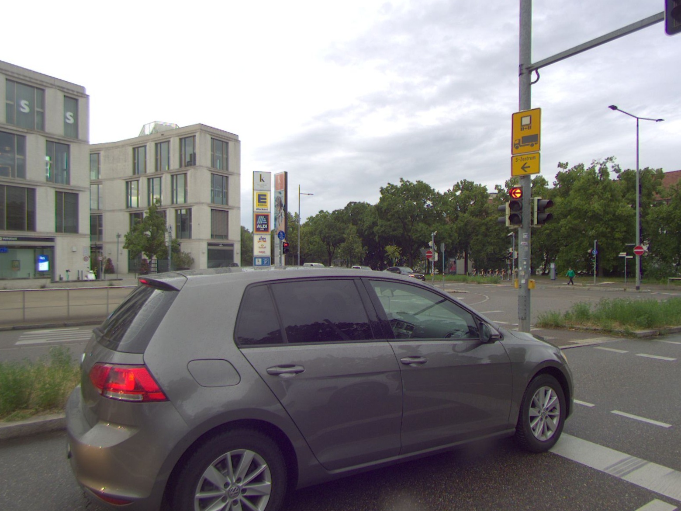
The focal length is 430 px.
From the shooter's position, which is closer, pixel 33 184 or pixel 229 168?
pixel 33 184

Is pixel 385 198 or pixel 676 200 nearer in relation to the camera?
pixel 676 200

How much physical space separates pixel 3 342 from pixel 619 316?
46.4 feet

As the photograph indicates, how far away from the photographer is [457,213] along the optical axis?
66.0m

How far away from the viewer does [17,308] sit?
14.0 m

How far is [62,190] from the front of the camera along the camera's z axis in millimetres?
35566

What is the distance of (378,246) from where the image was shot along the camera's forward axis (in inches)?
3152

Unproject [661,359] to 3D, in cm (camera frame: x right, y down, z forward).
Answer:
(505, 158, 708)

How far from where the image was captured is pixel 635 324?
34.7ft

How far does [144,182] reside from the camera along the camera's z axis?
51389 mm

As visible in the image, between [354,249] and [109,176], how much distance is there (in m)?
33.4

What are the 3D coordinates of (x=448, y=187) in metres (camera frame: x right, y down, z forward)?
(18.53, -11.22, 75.27)

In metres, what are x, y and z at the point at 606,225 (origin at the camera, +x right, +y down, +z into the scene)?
(28.50, -3.07, 48.09)

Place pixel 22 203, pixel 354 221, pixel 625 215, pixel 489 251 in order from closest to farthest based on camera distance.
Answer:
pixel 22 203 → pixel 625 215 → pixel 489 251 → pixel 354 221

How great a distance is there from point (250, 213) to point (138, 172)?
72.4ft

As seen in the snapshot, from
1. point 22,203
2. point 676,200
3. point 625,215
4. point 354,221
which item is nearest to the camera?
point 22,203

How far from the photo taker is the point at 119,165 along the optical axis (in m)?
53.4

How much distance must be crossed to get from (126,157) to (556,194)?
5326cm

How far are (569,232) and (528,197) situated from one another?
6.56 meters

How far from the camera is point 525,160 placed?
9703 mm

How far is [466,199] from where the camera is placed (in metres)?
71.0

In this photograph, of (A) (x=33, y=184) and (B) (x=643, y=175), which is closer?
(A) (x=33, y=184)

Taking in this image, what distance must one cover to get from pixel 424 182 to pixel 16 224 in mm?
48086
